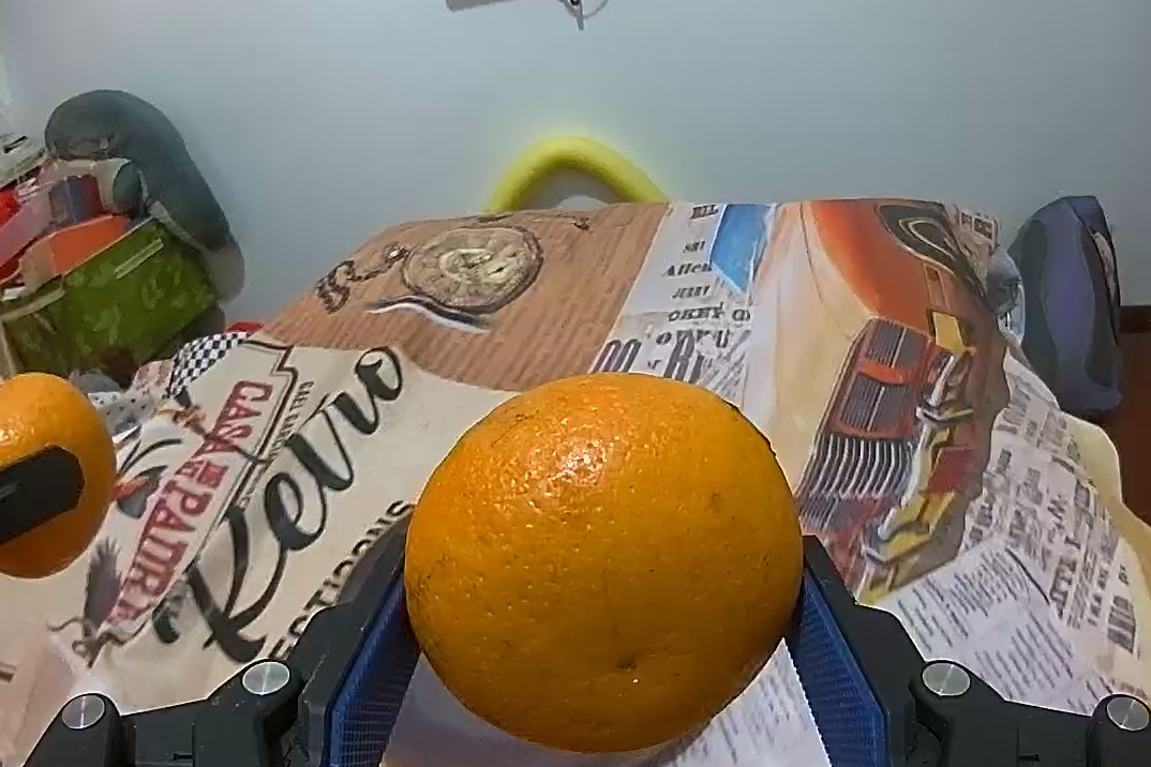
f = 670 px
(1) Quick one: the smooth orange at [604, 549] wider than 0.04 m?
Solution: Yes.
(2) To drag the smooth round grey plate at [444, 747] across to the smooth orange at [604, 549], does it go up or down in the image?
Solution: Up.
(3) To get to the smooth round grey plate at [444, 747], which way along the depth axis does the smooth orange at [604, 549] move, closer to the camera or farther from it?
Solution: Farther.
